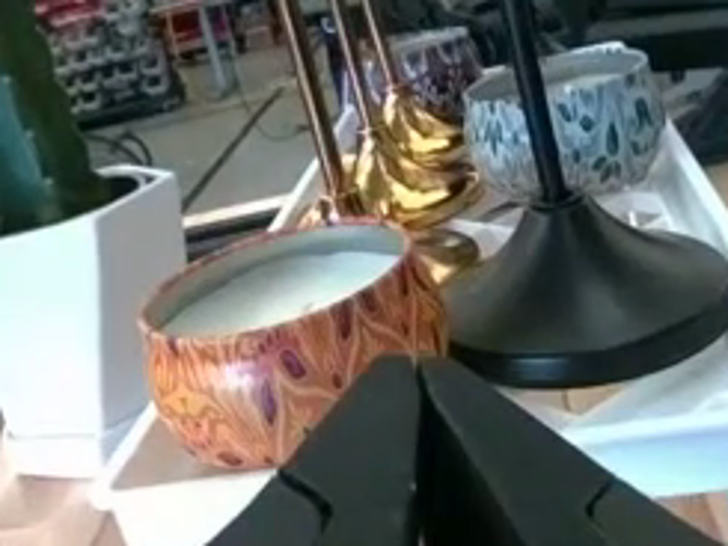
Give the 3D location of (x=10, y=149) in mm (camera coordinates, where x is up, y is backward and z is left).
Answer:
(63, -481, 180)

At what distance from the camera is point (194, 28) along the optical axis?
477.9 centimetres

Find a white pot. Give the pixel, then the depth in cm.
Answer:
[69,324], 48.5 cm

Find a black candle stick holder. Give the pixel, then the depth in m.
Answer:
[583, 295], 0.213 m

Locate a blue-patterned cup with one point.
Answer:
(566,126)

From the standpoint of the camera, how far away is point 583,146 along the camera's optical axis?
0.946 ft

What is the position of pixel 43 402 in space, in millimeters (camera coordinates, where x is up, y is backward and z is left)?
(-68, -506, 170)

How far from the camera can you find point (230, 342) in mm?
179

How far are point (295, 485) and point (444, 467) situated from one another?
0.017 metres

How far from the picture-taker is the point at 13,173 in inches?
19.20

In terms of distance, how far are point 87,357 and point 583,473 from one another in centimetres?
44.5

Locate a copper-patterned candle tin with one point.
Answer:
[277, 336]

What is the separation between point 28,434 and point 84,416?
4.1cm

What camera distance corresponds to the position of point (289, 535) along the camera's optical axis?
66 millimetres

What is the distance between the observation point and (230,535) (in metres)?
0.067

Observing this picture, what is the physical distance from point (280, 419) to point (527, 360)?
0.055 m

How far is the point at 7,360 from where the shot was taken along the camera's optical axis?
1.641 ft

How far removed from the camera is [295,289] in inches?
8.23
